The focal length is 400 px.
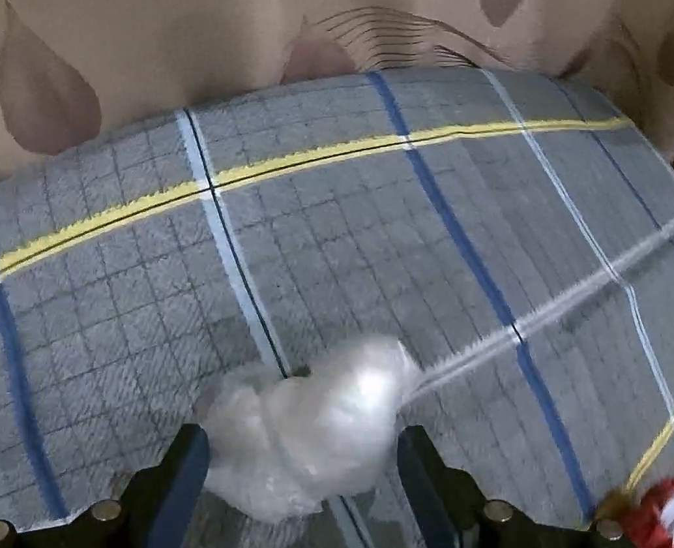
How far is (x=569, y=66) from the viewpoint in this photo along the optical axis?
0.298m

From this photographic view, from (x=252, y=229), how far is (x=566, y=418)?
16.4 centimetres

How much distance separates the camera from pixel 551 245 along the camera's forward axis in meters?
0.199

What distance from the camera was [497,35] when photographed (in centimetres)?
23.4

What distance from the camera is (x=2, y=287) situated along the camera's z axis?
122 mm

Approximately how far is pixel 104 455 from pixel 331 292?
0.107m

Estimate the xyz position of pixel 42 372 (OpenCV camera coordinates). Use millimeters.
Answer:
(-112, 35, 118)

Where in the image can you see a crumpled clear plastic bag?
(314,435)

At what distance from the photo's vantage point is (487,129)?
223mm

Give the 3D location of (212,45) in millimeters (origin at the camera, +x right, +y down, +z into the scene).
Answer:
(-50, -101, 147)

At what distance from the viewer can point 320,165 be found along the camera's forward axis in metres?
0.178

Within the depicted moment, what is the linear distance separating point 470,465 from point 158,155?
7.10 inches

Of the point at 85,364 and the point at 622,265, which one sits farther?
the point at 622,265

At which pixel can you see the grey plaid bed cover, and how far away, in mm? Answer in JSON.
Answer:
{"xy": [113, 304], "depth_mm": 135}

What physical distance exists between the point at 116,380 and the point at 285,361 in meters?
0.064

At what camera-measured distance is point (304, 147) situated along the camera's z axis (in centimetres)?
17.7

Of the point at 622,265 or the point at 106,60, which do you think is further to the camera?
the point at 622,265

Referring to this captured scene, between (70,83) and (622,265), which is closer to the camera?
(70,83)

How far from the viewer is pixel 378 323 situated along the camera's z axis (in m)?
0.156
